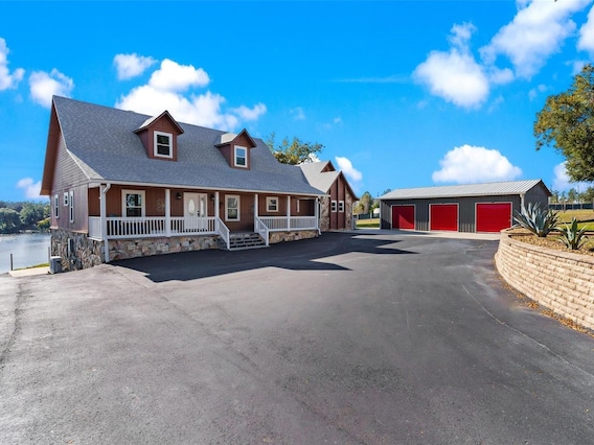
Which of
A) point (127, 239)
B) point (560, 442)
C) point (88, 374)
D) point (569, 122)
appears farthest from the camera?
point (569, 122)

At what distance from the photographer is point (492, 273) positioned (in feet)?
34.2

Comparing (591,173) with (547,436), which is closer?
(547,436)

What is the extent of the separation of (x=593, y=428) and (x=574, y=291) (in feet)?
13.1

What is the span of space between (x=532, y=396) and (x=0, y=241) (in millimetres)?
55941

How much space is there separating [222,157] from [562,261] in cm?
1811

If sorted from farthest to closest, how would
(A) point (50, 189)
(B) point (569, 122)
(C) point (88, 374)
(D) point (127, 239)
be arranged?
(B) point (569, 122) > (A) point (50, 189) > (D) point (127, 239) > (C) point (88, 374)

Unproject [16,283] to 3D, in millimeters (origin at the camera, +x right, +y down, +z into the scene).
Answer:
(-8181, 1785, 9964)

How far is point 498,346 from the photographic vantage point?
4989 millimetres

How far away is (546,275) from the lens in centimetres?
717

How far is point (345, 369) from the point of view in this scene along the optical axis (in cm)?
431

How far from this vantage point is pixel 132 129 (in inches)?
727

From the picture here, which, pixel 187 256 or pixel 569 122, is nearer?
pixel 187 256

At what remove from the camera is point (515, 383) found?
154 inches

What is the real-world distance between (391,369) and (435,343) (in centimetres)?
122

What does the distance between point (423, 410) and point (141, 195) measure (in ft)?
51.9

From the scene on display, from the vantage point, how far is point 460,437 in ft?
9.84

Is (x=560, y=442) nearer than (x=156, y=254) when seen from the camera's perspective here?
Yes

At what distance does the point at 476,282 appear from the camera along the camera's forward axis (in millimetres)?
9209

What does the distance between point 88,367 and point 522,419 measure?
516 cm

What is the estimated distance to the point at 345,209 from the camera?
3120cm

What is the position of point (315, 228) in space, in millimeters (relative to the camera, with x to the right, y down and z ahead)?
(1268, 393, 22690)

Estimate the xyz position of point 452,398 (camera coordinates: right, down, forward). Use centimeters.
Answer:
(171, 194, 360)
